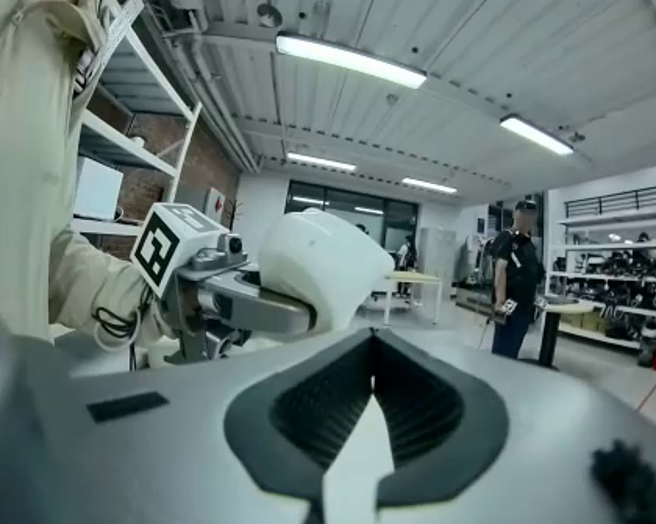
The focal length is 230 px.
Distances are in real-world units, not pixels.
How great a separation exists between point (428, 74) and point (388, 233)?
3.254 metres

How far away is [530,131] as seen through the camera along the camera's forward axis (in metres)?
1.624

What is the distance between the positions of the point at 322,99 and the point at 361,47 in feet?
3.425

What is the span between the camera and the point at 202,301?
21.4 cm

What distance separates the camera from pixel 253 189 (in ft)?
16.031

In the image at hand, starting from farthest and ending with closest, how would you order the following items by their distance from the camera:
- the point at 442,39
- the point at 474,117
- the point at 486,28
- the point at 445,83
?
the point at 474,117 → the point at 445,83 → the point at 442,39 → the point at 486,28

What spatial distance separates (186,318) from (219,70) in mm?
3290

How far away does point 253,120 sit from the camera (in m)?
3.430

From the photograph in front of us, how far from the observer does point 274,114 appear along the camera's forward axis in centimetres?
317.1

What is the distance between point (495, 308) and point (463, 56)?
2234 mm

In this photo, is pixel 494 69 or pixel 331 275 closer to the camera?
pixel 331 275

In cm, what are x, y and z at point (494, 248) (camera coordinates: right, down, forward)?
(123.6, -5.5, 149.1)

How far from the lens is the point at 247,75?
2.283 meters

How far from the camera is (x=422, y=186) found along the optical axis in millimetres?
4380

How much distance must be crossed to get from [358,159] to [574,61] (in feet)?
12.092

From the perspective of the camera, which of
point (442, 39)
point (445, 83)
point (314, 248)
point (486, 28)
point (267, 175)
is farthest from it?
point (267, 175)

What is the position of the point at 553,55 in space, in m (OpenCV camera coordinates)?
(1.904, -1.724, 0.920)

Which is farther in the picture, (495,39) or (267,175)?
(267,175)

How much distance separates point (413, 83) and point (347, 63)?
1.947ft

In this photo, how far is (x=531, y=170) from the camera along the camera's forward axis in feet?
10.346

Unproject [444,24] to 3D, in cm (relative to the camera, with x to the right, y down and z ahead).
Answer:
(85.9, -188.5, 111.3)

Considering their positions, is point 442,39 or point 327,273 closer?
point 327,273

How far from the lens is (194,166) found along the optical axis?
3.036 metres
